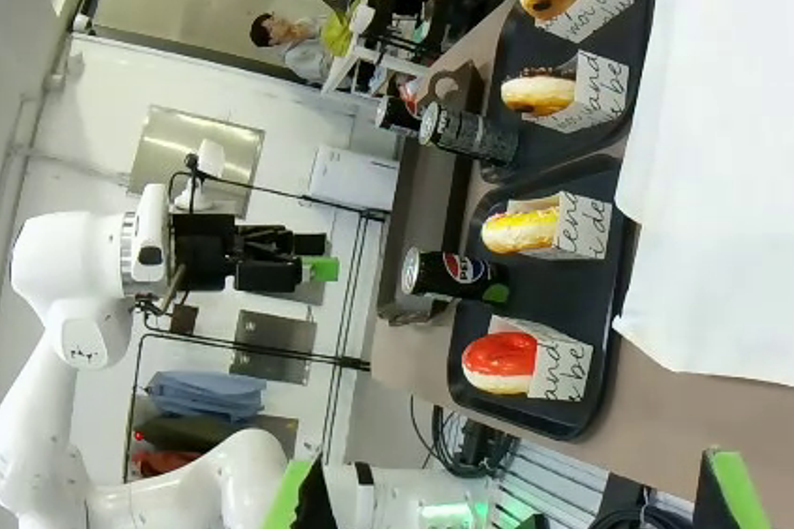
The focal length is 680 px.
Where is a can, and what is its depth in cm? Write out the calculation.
Location: (464, 134)
Edges: (420, 121), (516, 146)
Apparent span = sqrt((516 - 420)^2 + (146 - 121)^2) = 99 px
Actual span: about 11.6 cm
Distance from the camera = focal length * actual span / apparent span = 680 * 11.6 / 99 = 79.7 cm
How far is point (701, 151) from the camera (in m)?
0.46
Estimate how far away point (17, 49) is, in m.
2.89
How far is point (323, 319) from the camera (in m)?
4.24
